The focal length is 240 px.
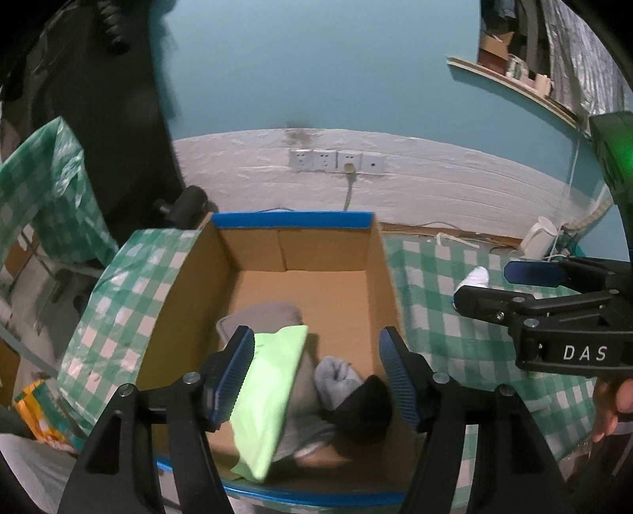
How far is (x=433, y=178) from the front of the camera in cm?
79.6

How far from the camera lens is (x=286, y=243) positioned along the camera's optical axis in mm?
343

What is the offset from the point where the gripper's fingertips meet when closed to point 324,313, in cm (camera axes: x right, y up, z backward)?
(1.3, -3.1, -20.1)

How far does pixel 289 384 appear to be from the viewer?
20.4 cm

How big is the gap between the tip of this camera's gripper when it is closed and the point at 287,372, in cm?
11.1

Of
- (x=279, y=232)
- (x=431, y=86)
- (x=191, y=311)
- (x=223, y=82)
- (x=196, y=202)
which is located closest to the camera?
(x=191, y=311)

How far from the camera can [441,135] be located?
2.181ft

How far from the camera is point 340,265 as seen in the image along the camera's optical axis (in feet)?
1.210

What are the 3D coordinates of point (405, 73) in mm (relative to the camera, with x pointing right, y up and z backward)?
(279, 593, -532)

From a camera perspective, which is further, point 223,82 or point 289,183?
point 289,183

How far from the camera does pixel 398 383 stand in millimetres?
83

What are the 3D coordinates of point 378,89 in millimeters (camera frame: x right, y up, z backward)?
(198, 554, -593)

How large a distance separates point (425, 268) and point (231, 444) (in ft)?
1.203

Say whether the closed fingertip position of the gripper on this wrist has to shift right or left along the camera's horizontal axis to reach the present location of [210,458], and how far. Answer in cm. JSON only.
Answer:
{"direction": "left", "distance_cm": 2.7}

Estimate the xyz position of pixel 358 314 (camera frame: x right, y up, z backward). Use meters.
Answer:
(0.060, -0.066, -0.327)

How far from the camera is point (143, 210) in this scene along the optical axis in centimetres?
70.8

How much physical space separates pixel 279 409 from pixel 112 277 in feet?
1.384

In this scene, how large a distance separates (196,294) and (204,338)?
62 millimetres

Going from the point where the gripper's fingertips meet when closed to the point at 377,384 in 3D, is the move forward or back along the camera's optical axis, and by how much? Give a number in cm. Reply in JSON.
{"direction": "forward", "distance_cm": 7.5}

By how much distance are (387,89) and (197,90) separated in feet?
2.133

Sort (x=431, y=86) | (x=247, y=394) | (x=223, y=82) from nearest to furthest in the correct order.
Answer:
(x=247, y=394), (x=431, y=86), (x=223, y=82)

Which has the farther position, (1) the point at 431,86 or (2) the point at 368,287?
(1) the point at 431,86

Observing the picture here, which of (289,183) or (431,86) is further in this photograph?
(289,183)

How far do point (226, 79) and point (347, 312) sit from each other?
818 millimetres

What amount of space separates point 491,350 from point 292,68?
0.864 meters

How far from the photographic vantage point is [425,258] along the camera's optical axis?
14.59 inches

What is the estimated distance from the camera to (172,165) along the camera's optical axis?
818mm
